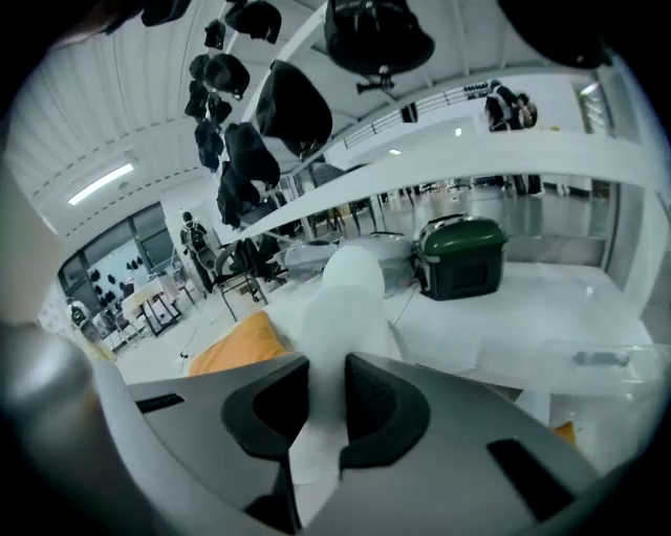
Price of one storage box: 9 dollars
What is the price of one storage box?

One storage box costs 9 dollars.

Can you tell me which is farther away, the point at (446, 282) or the point at (411, 180)? Reply in plain English.

In terms of distance to the camera, between the point at (446, 282) and the point at (411, 180) the larger belongs to the point at (446, 282).

what is distance of the point at (306, 213) to the camera
Reply in plain English.

The point at (306, 213) lies at roughly 16.4 inches from the camera.

How far away does the point at (277, 222) sit from the point where this was shot? Reply in plain English.

The distance between the lens and the point at (277, 222) is 21.4 inches.

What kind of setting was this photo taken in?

A large, bright indoor room

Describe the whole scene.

The gripper's jaws are at the bottom, with a rounded white object between them and a white shelf beyond holding a green and black box. Dark hats hang at the upper left, and something orange lies on the left. Behind are people, tables and chairs in a bright room with a white ceiling.

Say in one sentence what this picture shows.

A gripper's wide-angle camera looks at a white object between its jaws, with white shelving, dark hats and a large room around it.

Find which of the point at (305, 287) and the green box at (462, 257) lies farther from the camera. Reply in plain English.

Between the point at (305, 287) and the green box at (462, 257), the more distant from the lens is the point at (305, 287).

